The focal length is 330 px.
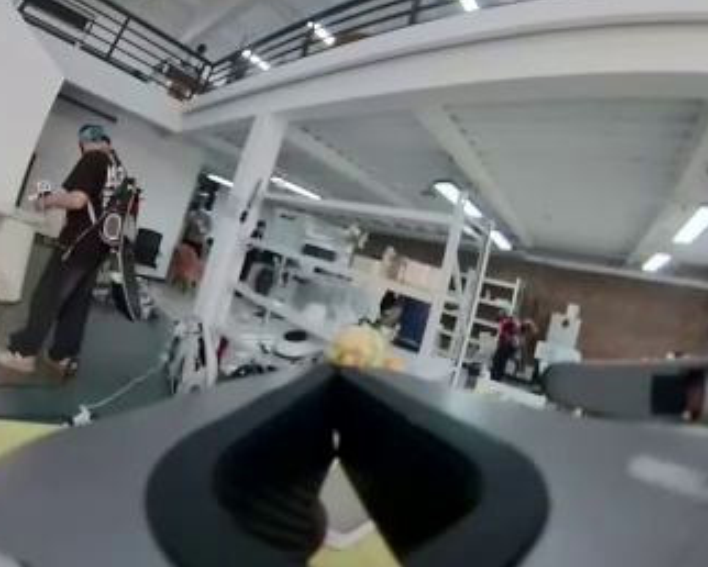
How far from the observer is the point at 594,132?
7.486ft

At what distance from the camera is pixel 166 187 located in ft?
16.299

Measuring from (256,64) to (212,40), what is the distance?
10.514ft

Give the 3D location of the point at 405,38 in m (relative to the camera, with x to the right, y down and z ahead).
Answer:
(0.382, -1.624, 1.831)

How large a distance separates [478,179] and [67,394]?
406.3 centimetres

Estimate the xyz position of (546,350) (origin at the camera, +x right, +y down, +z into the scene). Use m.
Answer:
(3.478, 1.325, 5.776)

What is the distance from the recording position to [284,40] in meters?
3.260

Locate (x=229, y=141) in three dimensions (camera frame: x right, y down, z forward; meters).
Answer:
(-2.001, -2.230, 4.737)

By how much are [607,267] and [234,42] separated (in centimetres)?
896.8

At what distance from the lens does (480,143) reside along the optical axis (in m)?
3.066

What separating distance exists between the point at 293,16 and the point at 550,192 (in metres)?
5.247

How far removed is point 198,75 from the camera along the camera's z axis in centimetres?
409.4

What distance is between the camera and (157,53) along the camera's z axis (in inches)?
149.96

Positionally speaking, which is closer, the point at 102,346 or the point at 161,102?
the point at 102,346

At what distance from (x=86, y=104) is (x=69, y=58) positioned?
38.67 inches

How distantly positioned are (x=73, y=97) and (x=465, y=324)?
18.445 feet

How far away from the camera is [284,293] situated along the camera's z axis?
102.31 inches

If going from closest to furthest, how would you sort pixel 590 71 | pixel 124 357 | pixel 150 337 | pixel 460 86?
pixel 590 71, pixel 460 86, pixel 124 357, pixel 150 337

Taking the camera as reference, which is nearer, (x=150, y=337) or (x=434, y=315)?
(x=434, y=315)

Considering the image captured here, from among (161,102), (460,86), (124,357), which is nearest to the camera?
(460,86)

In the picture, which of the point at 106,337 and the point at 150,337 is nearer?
the point at 106,337

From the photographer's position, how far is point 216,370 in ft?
7.207

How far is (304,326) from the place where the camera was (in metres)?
2.306
